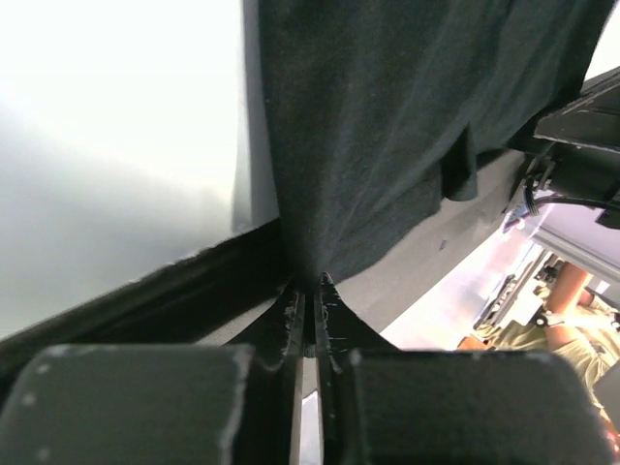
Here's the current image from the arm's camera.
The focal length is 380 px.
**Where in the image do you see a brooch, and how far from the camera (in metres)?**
not in this picture

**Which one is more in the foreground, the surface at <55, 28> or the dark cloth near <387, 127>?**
the surface at <55, 28>

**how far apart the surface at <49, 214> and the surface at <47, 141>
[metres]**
0.015m

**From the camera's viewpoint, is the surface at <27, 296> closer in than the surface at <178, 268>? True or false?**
true

